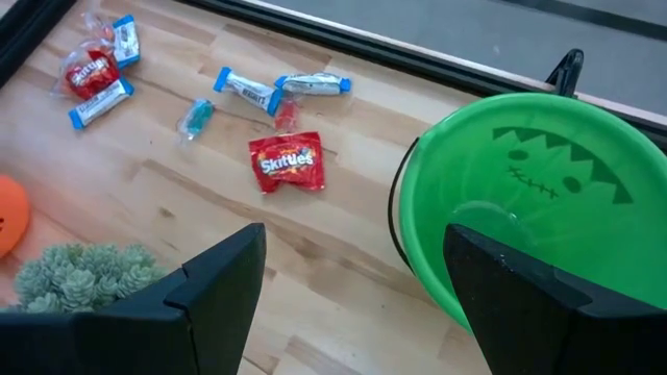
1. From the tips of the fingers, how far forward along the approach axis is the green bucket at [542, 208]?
7.3 in.
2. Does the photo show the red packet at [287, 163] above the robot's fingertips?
Yes.
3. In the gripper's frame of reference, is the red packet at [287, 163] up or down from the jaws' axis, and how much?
Down: 2.1 in.
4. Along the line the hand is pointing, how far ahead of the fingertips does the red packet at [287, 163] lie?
10.3 in.
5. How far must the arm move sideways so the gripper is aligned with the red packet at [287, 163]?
Left: 2.4 in.
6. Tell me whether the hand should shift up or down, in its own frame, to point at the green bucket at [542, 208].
Down.
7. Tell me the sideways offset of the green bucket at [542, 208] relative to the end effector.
Right: 7.1 in.
